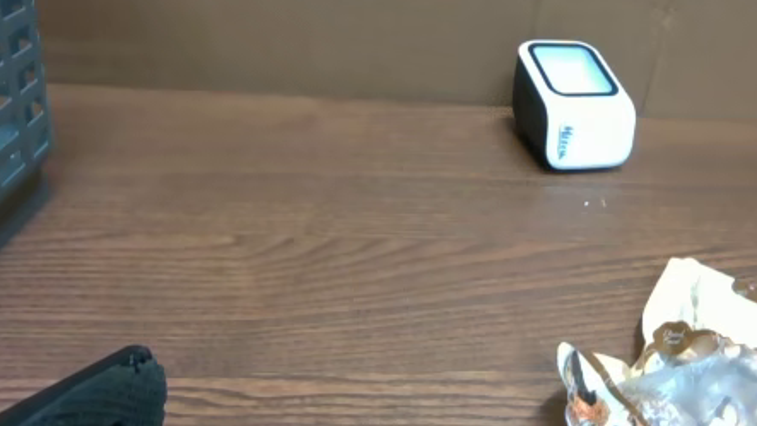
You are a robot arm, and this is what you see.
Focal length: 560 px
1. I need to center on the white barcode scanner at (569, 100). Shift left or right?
right
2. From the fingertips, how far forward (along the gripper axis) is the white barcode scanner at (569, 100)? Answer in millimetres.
approx. 403 millimetres
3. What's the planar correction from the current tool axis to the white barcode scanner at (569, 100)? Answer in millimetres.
95 millimetres to the right, 79 millimetres down
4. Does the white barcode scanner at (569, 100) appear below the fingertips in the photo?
no
